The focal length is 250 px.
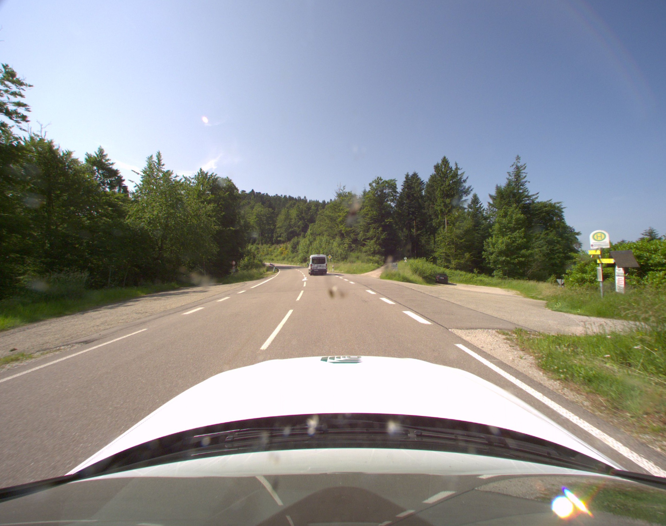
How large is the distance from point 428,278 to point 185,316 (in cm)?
3587

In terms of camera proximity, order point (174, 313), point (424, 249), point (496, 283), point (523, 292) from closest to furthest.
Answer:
point (174, 313)
point (523, 292)
point (496, 283)
point (424, 249)

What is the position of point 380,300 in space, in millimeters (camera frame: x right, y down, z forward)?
(1642, 1502, 9631)

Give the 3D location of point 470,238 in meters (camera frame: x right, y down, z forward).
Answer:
(25.68, -4.34, 48.13)

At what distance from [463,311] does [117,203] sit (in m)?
34.3

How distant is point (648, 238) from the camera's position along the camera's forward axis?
12.0m

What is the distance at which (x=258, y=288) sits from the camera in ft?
54.7

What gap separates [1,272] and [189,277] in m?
18.5

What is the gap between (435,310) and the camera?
7758 millimetres

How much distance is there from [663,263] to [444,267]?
4175cm

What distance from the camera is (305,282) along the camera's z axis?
1896 centimetres

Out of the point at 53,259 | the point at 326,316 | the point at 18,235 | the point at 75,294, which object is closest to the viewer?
the point at 326,316

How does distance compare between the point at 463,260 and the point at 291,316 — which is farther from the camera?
the point at 463,260

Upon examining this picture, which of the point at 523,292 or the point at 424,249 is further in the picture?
the point at 424,249

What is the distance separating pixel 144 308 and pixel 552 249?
69160mm

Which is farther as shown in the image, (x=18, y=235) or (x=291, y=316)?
(x=18, y=235)

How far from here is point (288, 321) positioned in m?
6.48

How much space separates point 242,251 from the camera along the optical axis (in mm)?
70844

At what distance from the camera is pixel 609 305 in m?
8.20

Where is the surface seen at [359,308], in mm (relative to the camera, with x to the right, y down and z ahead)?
(701, 1507, 8128)

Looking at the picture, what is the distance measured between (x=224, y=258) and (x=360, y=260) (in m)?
29.3

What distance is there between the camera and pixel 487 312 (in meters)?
7.85

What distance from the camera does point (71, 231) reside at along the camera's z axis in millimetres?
23350
